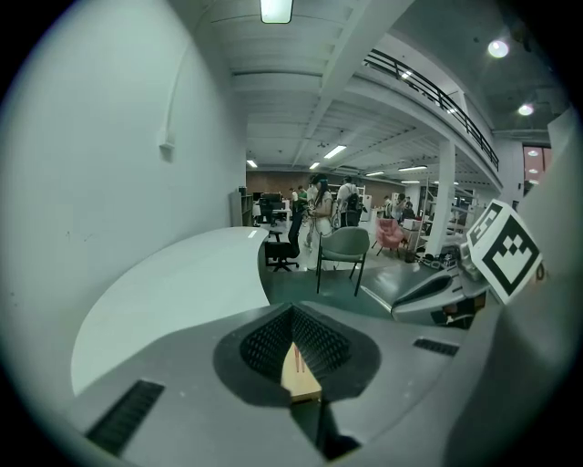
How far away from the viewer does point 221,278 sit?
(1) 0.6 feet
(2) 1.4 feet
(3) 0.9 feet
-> 2
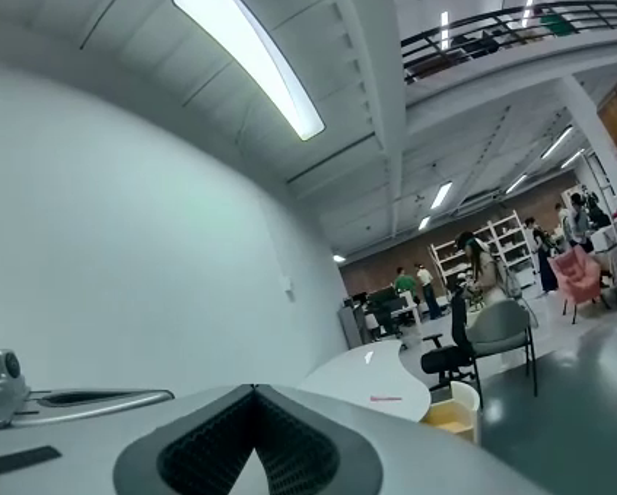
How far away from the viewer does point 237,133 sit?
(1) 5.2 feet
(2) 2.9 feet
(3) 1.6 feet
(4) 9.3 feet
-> 1
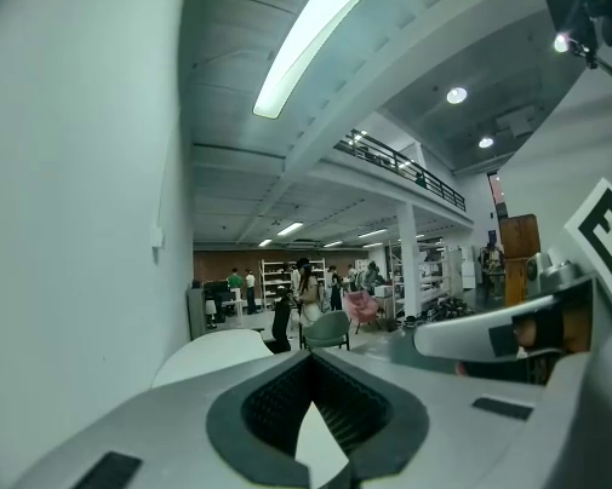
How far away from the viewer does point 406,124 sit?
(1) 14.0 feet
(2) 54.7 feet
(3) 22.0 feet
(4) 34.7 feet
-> 1
